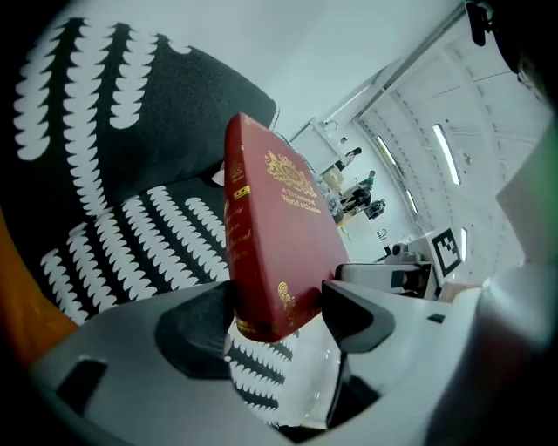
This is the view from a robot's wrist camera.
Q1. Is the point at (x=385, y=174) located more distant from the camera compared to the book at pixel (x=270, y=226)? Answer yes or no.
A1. yes

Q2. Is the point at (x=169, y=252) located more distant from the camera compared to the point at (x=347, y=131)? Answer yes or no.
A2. no

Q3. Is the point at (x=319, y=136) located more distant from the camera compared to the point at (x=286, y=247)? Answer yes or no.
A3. yes

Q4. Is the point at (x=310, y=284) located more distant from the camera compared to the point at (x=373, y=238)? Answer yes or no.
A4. no

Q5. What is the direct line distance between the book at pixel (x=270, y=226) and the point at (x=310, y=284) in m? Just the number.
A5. 0.055

